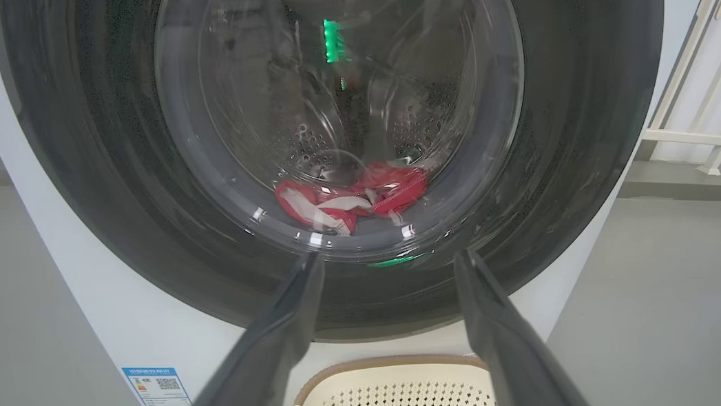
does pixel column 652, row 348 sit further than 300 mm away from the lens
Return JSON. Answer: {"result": true}
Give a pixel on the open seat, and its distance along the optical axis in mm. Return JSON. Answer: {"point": null, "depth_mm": null}
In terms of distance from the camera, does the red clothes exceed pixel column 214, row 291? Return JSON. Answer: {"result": true}
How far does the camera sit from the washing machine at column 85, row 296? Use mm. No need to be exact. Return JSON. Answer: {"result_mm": 374}
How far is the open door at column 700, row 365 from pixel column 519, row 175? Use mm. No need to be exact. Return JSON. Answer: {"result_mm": null}
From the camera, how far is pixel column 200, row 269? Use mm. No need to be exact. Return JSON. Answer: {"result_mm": 321}
